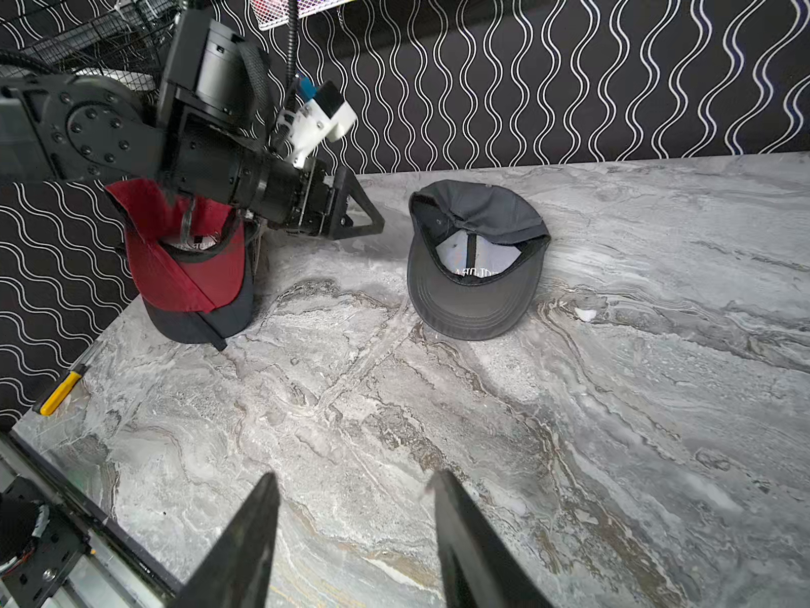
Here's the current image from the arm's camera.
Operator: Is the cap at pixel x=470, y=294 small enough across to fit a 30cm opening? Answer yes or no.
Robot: Yes.
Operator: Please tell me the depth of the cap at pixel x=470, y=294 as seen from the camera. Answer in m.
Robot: The cap at pixel x=470, y=294 sits about 0.447m away.
